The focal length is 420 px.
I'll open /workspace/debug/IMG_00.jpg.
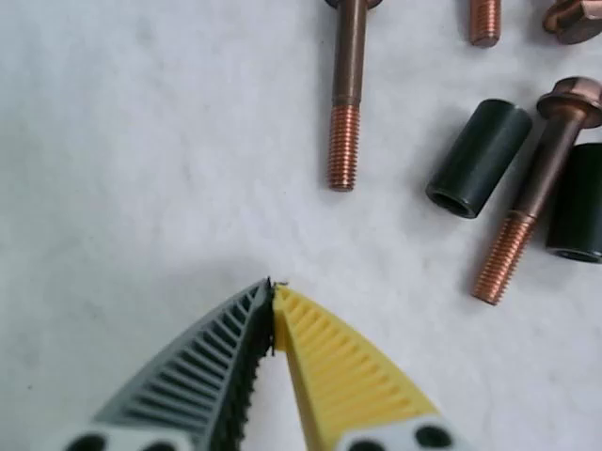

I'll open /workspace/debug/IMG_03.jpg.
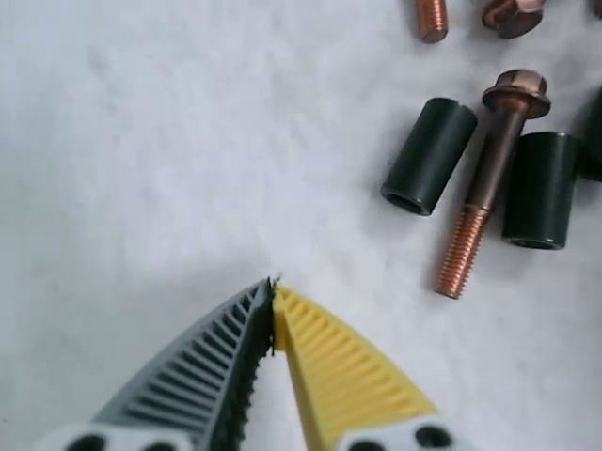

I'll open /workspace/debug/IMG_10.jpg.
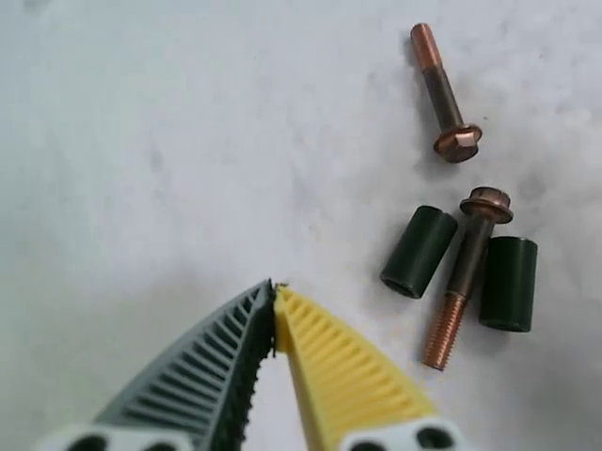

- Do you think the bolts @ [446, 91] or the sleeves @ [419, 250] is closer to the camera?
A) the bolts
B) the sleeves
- B) the sleeves
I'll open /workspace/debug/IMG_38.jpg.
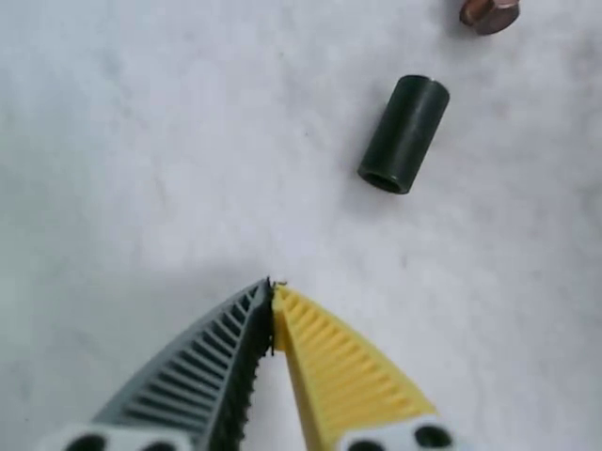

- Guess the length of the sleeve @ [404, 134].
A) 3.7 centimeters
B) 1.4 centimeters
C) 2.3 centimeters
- A) 3.7 centimeters
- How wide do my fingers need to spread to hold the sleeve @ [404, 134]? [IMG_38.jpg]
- 1.7 centimeters.
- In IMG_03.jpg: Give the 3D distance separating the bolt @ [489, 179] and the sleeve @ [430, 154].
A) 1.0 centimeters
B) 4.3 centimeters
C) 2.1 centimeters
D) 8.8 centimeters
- C) 2.1 centimeters
